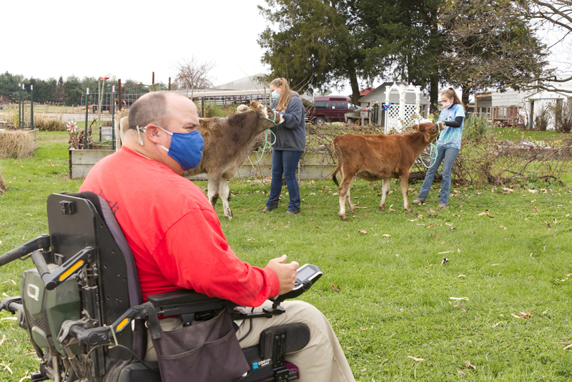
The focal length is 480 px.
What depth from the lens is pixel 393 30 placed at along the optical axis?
32469mm

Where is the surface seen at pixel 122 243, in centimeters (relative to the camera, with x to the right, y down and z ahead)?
(-66, 21, 196)

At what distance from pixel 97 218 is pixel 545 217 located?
8.08 m

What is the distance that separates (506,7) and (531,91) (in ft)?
77.4

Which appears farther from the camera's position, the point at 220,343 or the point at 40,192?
the point at 40,192

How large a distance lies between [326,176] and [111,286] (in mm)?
10213

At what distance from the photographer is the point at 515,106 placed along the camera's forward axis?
134 ft

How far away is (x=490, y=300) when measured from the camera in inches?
182

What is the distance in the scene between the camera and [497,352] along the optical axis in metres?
3.70

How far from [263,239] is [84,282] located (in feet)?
15.9

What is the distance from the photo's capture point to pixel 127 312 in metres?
1.90

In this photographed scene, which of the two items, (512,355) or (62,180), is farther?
(62,180)

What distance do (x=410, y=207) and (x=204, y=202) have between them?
7549 mm

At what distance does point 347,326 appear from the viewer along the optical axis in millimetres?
4148

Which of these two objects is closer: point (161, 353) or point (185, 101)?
point (161, 353)

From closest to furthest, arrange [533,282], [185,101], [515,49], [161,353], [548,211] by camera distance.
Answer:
[161,353]
[185,101]
[533,282]
[548,211]
[515,49]

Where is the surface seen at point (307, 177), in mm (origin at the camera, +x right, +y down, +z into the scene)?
(525, -329, 12008)

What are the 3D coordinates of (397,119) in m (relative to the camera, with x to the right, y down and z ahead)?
(3.95, -2.55, 17.12)

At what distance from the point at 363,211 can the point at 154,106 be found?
6.98 m

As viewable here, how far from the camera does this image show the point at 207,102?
20109mm

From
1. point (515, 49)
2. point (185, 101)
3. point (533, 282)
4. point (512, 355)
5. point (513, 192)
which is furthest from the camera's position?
point (515, 49)

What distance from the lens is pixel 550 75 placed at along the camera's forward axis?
760 inches

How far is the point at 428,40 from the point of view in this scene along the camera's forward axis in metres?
32.6
